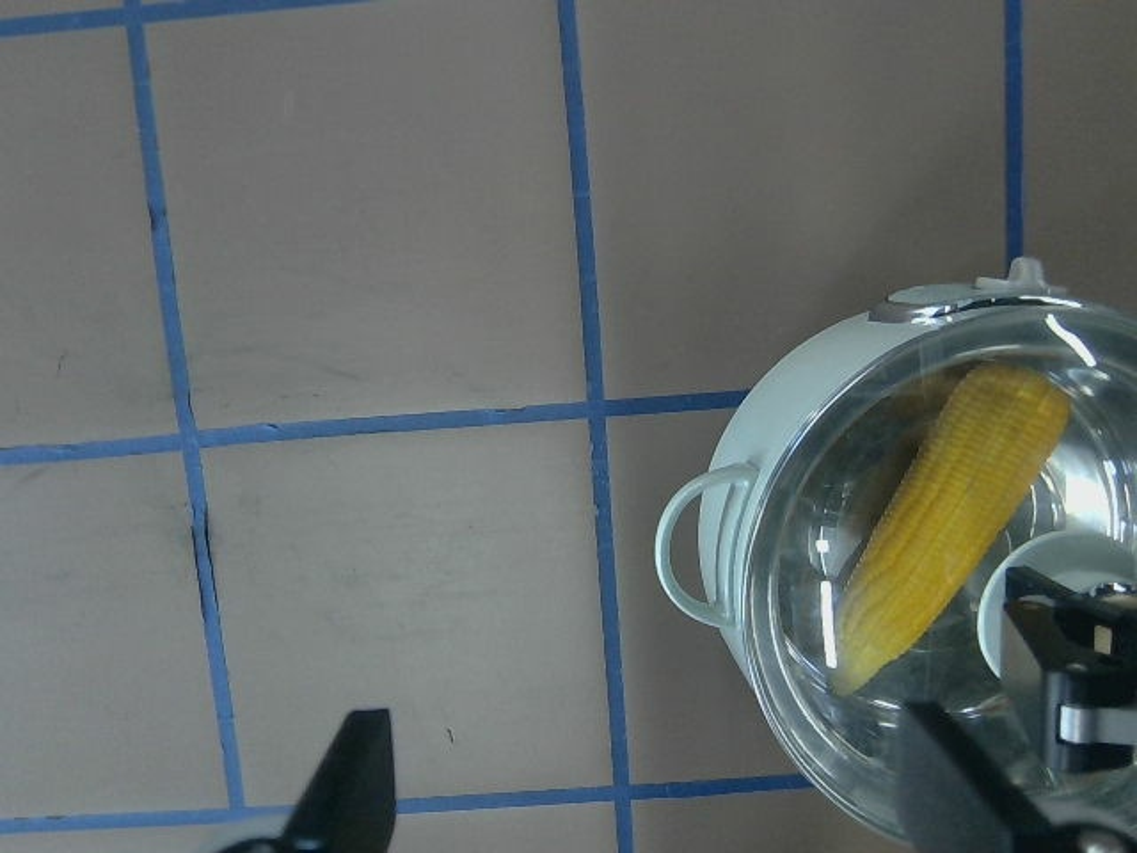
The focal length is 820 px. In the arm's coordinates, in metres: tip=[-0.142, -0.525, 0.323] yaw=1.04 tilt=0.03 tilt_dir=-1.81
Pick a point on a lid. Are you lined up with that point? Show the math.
Lid: at (819, 718)
Spot straight below the gripper: (610, 464)
Offset right in the image ≈ 0.091 m
Offset up in the image ≈ -0.096 m
Image right, in the arm's axes = (cos(yaw), sin(yaw)) = (cos(1.04), sin(1.04)) = (0.506, 0.862)
Image up, in the arm's axes = (-sin(yaw), cos(yaw)) = (-0.862, 0.506)
Move = offset right × image right + offset up × image up = 0.091 × (0.506, 0.862) + (-0.096) × (-0.862, 0.506) = (0.129, 0.030) m
New position = tip + move = (-0.142, -0.525) + (0.129, 0.030) = (-0.013, -0.495) m
Length of the move = √(0.129² + 0.030²) = 0.132 m
Lined up (within 0.02 m)? 0.132 ≥ 0.02, so no
